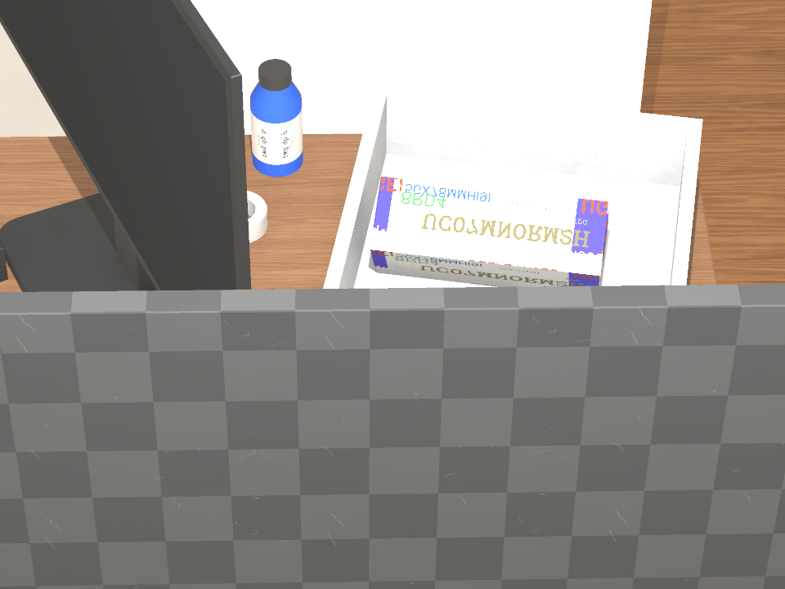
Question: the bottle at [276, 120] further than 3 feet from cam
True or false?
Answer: true

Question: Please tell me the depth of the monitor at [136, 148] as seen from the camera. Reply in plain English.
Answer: Depth: 6 feet.

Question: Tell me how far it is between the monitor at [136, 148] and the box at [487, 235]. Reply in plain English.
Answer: About 1 foot.

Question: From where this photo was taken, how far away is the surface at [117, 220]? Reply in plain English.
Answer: I'd estimate 7 feet.

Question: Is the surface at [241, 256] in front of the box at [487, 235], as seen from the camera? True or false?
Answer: true

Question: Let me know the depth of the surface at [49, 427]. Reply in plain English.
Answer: That's 5 feet.

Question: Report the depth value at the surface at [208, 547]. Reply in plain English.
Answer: I'd say 5 feet.

